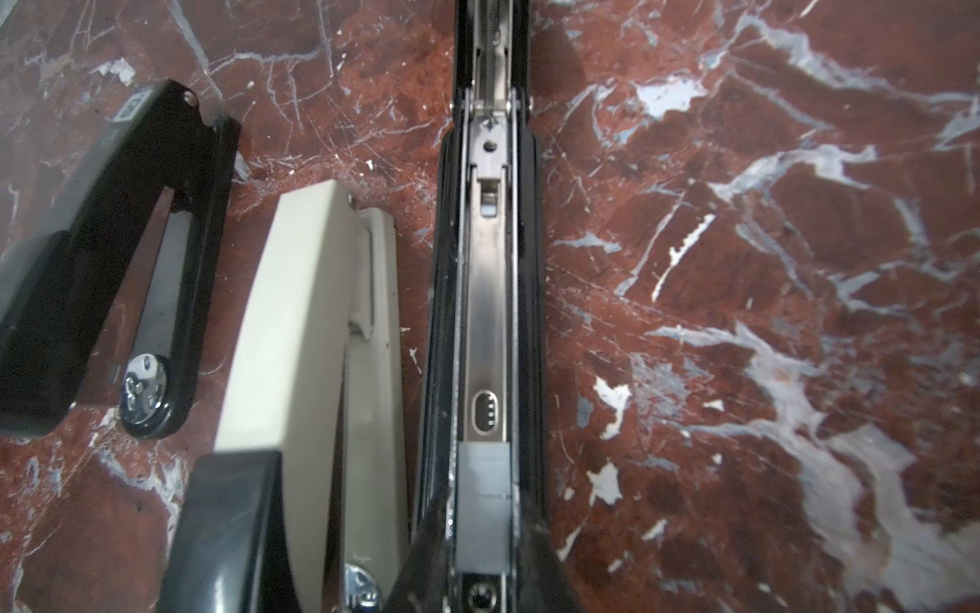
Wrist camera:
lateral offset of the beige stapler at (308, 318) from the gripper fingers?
Left by 4.7 cm
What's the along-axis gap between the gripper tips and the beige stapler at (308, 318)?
2.5 cm
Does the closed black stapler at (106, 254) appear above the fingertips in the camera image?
Yes
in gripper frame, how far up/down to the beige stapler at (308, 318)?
Up by 4.1 cm
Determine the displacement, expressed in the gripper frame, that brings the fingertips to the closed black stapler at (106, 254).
Left by 13.7 cm / up by 4.6 cm / forward by 6.4 cm
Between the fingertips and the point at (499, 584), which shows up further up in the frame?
The fingertips
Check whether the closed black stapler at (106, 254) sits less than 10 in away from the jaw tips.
Yes
